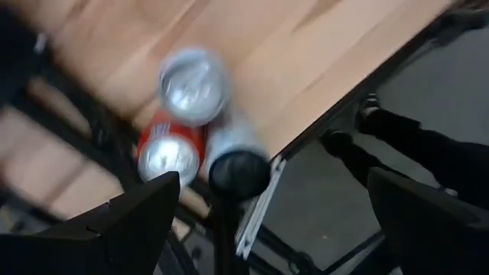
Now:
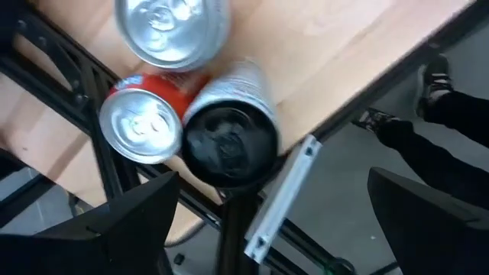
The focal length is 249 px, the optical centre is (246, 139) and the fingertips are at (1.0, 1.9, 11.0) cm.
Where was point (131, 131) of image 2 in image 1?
[160, 167]
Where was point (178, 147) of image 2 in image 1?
[194, 175]
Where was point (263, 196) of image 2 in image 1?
[243, 207]
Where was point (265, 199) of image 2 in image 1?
[246, 211]
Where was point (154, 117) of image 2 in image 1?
[179, 156]
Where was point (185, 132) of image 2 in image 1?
[211, 169]
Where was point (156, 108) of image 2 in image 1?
[181, 150]
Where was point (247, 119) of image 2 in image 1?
[253, 160]
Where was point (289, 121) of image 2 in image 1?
[264, 144]
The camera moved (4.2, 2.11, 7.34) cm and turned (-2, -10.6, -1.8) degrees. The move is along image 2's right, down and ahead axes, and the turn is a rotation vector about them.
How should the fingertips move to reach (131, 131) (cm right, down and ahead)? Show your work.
Same point in image 1: (160, 167)
Lens distortion: small
With the camera's turn undone = (160, 167) rotated by (2, 10.6, 1.8) degrees = (209, 155)
Parallax in x = 209 - 131 = 78 px
Pixels from centre = 209 - 246 = -37 px
Depth = (focal length * move right - pixels from centre * move ahead) / parallax = (249 * 4.2 - (-37) * 7.34) / 78 = (1045.8 - (-271.58)) / 78 = 1317.38 / 78 = 16.9 cm
Right of the camera = (x - centre x) * depth / focal length = (131 - 246) * 16.9 / 249 = -7.8 cm
Down from the camera = (y - centre y) * depth / focal length = (131 - 139) * 16.9 / 249 = -0.5 cm
From the fingertips = (right, down, depth) - fingertips = (-7.8, -0.5, 16.9) - (1.0, 1.9, 11.0) = (-8.8, -2.4, 5.9) cm
Between the fingers? no
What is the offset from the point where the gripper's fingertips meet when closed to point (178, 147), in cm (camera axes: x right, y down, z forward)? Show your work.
Same point in image 1: (194, 175)
Lens distortion: small
With the camera's turn undone = (194, 175) rotated by (2, 10.6, 1.8) degrees = (240, 165)
Parallax in x = 240 - 178 = 62 px
Pixels from centre = 240 - 246 = -6 px
Depth = (focal length * move right - pixels from centre * move ahead) / parallax = (249 * 4.2 - (-6) * 7.34) / 62 = (1045.8 - (-44.04)) / 62 = 1089.84 / 62 = 17.6 cm
Right of the camera = (x - centre x) * depth / focal length = (178 - 246) * 17.6 / 249 = -4.8 cm
Down from the camera = (y - centre y) * depth / focal length = (147 - 139) * 17.6 / 249 = 0.6 cm
From the fingertips = (right, down, depth) - fingertips = (-4.8, 0.6, 17.6) - (1.0, 1.9, 11.0) = (-5.8, -1.3, 6.6) cm
Between the fingers? no
